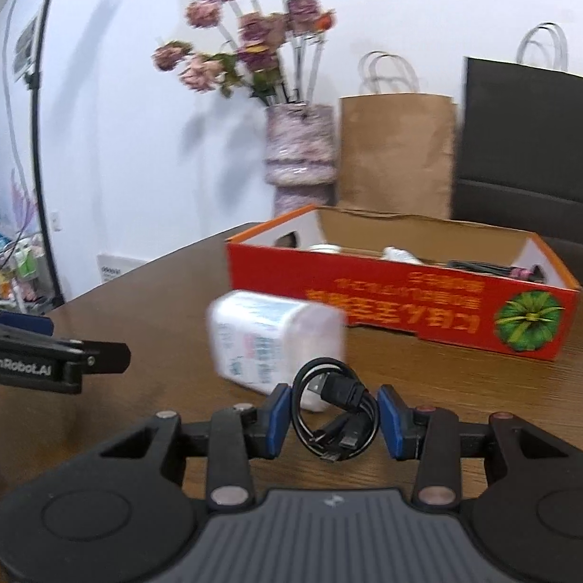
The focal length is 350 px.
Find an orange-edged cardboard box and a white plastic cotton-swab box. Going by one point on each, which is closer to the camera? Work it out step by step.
Orange-edged cardboard box: at (432, 301), depth ≈ 29.1 cm
White plastic cotton-swab box: at (264, 338), depth ≈ 21.0 cm
Compare the depths: 21.0 < 29.1
Closer: white plastic cotton-swab box
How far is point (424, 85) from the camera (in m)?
0.54
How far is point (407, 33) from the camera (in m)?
0.50
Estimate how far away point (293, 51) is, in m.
0.59
